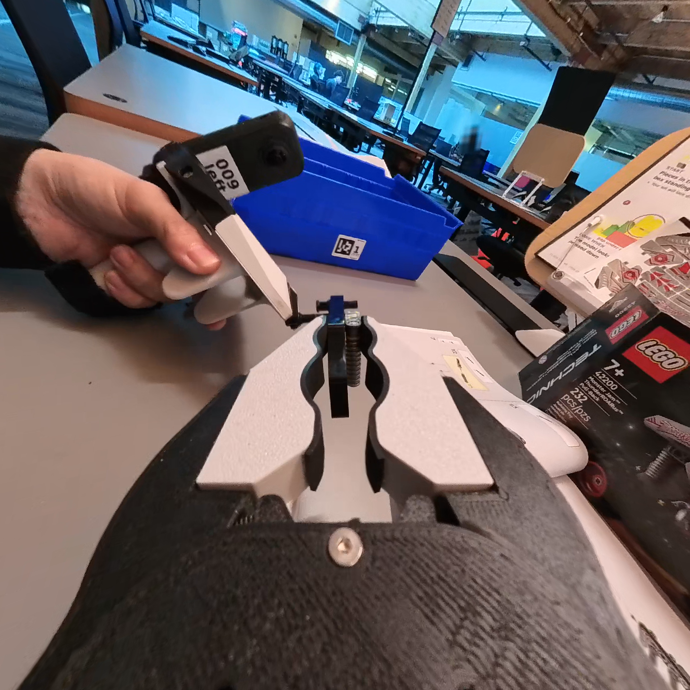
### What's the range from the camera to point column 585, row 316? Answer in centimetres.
Its depth is about 33.1 cm.

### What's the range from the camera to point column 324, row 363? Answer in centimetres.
Its depth is about 23.4 cm.

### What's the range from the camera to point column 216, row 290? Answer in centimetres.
Its depth is about 19.4 cm.

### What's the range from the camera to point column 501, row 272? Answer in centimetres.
Its depth is about 211.8 cm.

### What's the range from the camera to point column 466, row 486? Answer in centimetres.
Its depth is about 6.3 cm.

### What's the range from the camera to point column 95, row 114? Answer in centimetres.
Its depth is about 48.8 cm.

